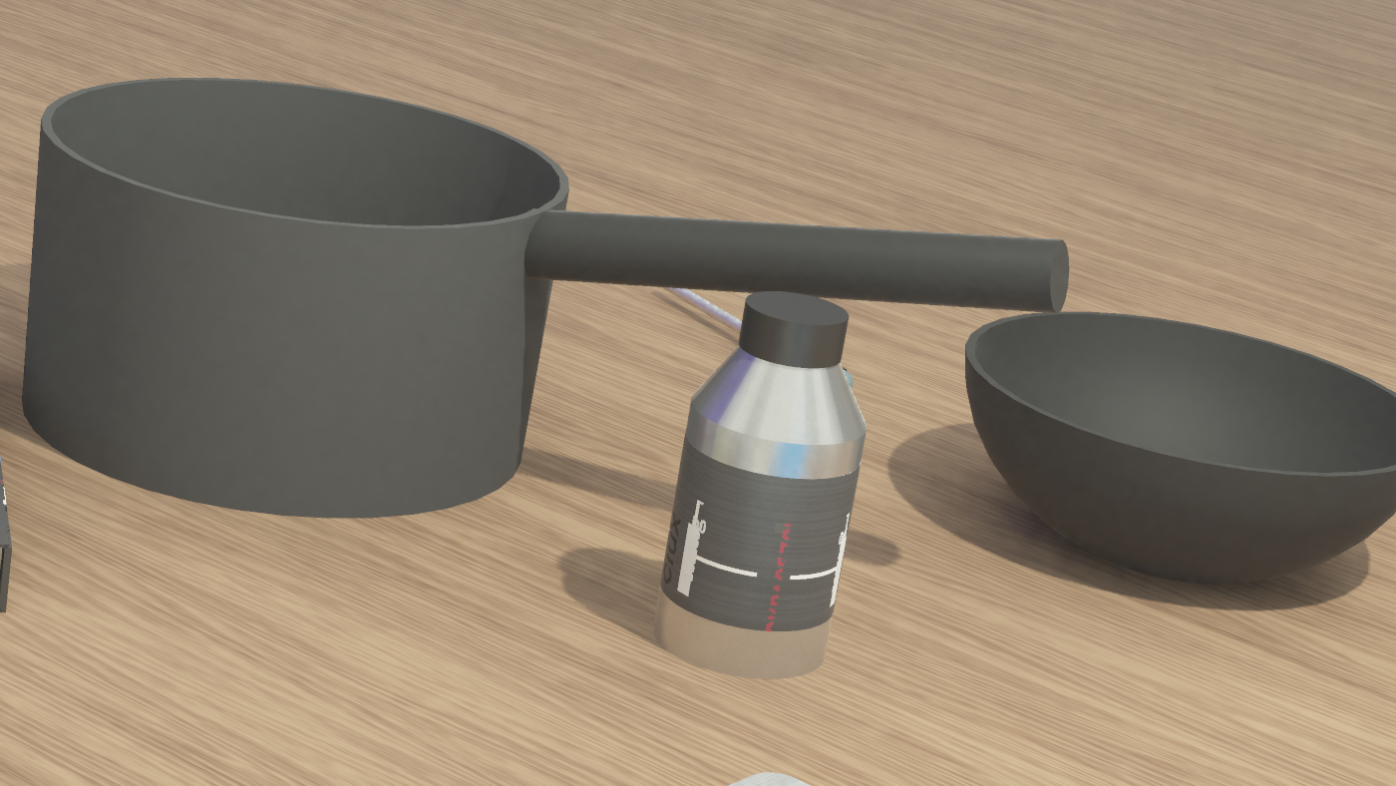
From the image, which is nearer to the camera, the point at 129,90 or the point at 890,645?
the point at 890,645

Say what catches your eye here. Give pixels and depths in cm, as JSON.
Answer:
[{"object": "bowl", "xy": [1189, 416], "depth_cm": 116.2}]

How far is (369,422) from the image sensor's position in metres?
1.003

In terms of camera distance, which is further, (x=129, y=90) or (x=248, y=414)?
(x=129, y=90)

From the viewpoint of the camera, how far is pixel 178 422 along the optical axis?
0.998 m

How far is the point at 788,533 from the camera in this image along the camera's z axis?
930mm

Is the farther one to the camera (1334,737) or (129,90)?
(129,90)

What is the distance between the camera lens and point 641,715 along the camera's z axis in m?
0.906

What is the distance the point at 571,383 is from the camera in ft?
3.846

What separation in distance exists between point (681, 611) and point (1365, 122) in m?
0.987

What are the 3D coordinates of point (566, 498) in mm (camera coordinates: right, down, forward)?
(-43, 34, 1060)

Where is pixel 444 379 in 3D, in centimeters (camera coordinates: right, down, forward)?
(-7.9, -0.4, 101.2)

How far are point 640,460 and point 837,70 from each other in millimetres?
672

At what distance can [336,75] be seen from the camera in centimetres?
155.6

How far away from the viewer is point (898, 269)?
3.211 feet

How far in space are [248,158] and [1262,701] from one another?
1.306 feet

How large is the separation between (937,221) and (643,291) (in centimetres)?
22.2

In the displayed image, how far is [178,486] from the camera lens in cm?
100.5
